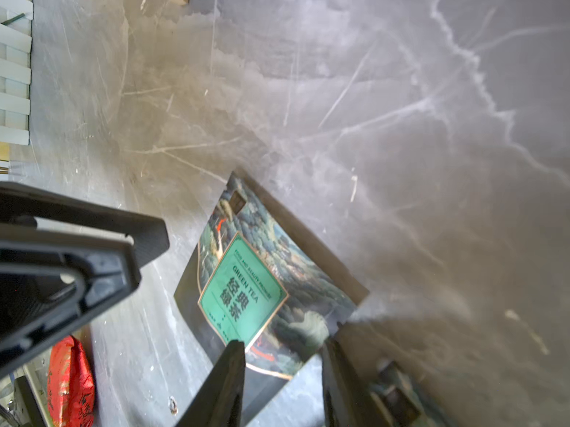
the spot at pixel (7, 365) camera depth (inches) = 2.8
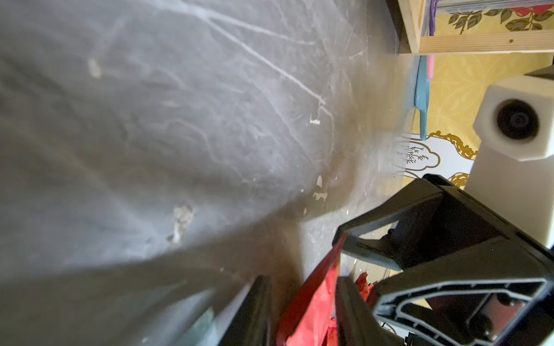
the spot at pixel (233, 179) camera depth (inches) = 3.4
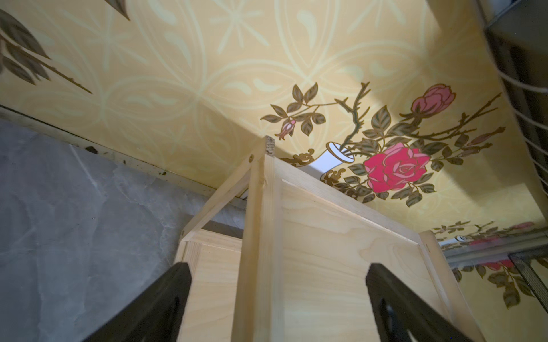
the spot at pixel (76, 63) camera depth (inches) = 8.2
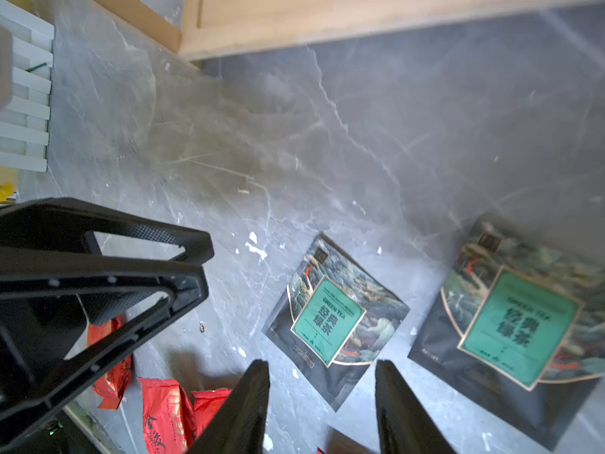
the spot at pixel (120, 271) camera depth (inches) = 4.1
